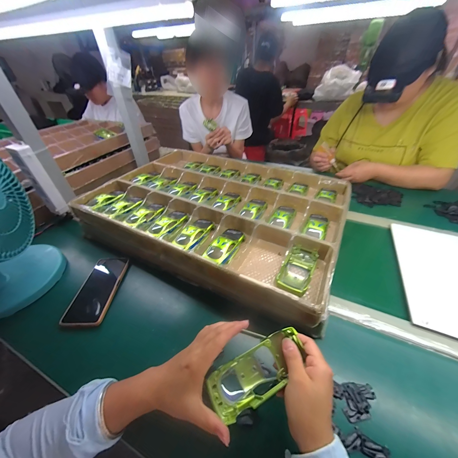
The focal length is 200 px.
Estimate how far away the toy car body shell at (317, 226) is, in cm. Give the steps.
Endpoints: (304, 224), (326, 232)
True span ~ 5.6 cm
Span in the image = sqrt((326 - 304)**2 + (232 - 224)**2) = 23 px
Depth = focal length * true span / span in the image = 200 * 5.6 / 23 = 48.7 cm
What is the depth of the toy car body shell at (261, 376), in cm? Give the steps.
Endpoints: (211, 405), (302, 343)
True span ~ 14.4 cm
Span in the image = sqrt((302 - 211)**2 + (405 - 343)**2) = 110 px
Depth = focal length * true span / span in the image = 200 * 14.4 / 110 = 26.2 cm
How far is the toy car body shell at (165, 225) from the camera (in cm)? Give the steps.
Endpoints: (152, 234), (183, 212)
True span ~ 9.5 cm
Span in the image = sqrt((183 - 152)**2 + (234 - 212)**2) = 38 px
Depth = focal length * true span / span in the image = 200 * 9.5 / 38 = 50.0 cm
